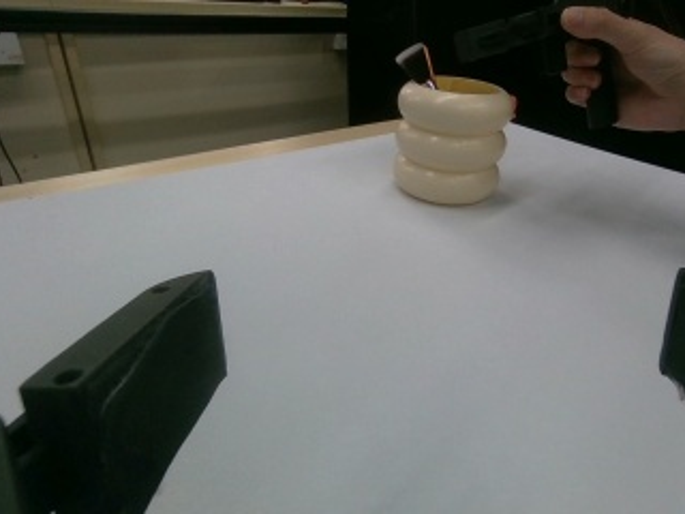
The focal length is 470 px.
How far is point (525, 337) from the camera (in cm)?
27.4
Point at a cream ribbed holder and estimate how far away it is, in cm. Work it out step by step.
Position in the image: (452, 142)
Edges: (396, 137), (505, 143)
Span in pixels = sqrt((505 - 396)^2 + (143 - 137)^2) = 109 px
Actual span ≈ 9.7 cm
Depth = focal length * actual span / span in pixels = 470 * 9.7 / 109 = 41.8 cm
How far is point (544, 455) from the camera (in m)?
0.20
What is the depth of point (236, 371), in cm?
23.2
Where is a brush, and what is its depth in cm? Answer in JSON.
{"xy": [414, 58], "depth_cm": 40.6}
